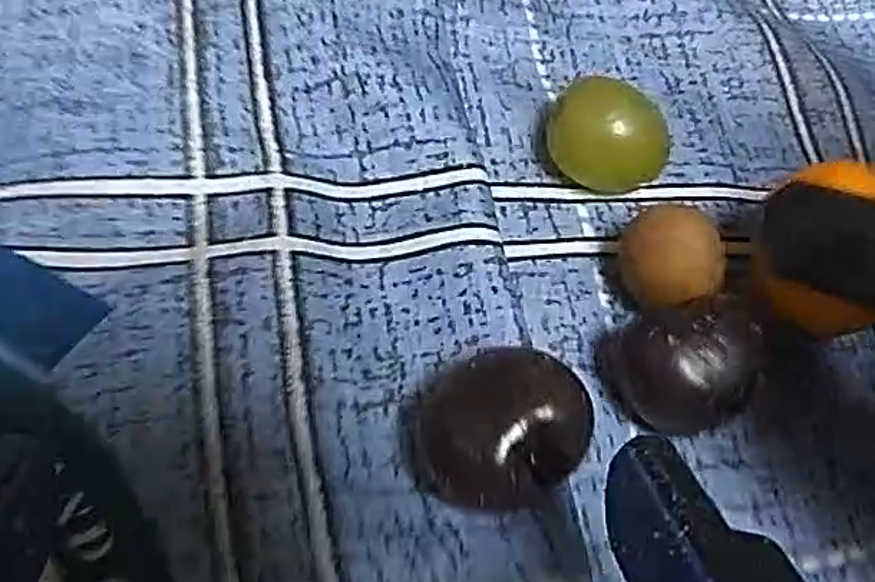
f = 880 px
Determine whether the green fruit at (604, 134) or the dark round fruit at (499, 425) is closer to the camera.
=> the dark round fruit
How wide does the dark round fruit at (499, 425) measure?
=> 0.029 m
